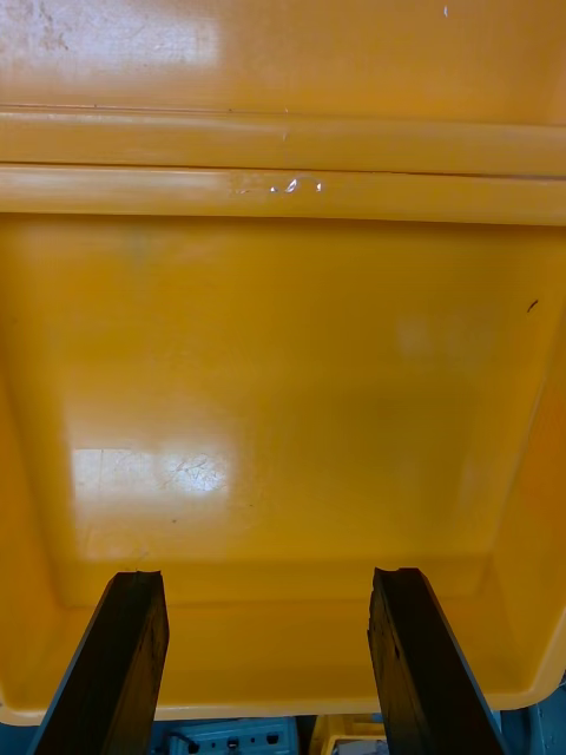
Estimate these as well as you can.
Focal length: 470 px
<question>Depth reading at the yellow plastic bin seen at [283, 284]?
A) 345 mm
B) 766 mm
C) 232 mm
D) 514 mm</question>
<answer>C</answer>
